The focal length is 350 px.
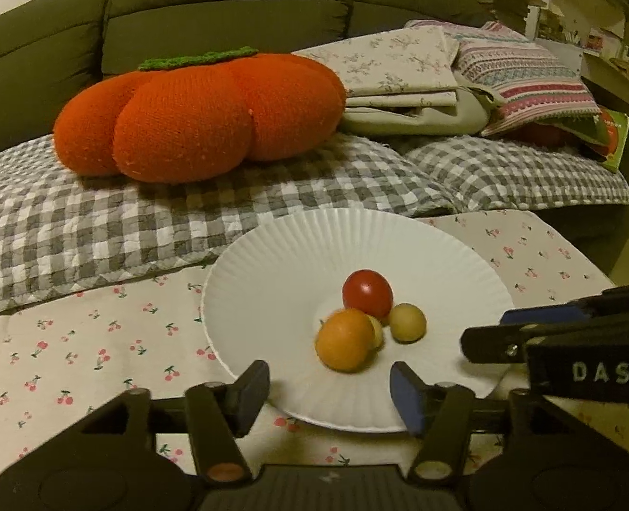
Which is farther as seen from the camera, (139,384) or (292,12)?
(292,12)

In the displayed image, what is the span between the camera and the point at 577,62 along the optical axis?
91.4cm

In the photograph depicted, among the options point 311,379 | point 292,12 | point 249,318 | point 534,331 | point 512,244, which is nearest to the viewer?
point 534,331

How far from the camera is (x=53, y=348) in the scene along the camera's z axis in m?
0.216

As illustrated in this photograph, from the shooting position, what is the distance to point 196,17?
2.067 feet

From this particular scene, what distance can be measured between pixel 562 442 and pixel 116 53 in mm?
910

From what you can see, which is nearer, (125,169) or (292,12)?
(125,169)

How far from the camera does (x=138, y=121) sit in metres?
0.256

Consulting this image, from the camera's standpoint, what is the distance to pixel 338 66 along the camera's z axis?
565mm

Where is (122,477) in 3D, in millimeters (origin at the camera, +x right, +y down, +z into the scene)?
(-37, 41, 50)

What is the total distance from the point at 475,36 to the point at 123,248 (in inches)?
27.59

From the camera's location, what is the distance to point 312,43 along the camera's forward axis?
70.5 centimetres

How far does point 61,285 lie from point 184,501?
0.293 metres

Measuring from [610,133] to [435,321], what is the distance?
2.351 feet

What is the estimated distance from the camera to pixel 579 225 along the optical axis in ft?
1.766

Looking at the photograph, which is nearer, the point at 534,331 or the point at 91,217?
the point at 534,331

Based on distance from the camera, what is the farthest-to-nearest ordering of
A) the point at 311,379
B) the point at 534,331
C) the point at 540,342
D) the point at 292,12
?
the point at 292,12, the point at 311,379, the point at 534,331, the point at 540,342

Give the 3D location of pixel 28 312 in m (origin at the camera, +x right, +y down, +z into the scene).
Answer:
(-0.265, 0.045, 0.242)

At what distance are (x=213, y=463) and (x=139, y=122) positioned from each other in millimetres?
280

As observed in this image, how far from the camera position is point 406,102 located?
49.2cm

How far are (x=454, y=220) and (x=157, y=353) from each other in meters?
0.308

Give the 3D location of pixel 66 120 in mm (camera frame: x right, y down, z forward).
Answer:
(-247, -140, 268)

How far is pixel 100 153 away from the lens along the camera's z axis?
0.269m
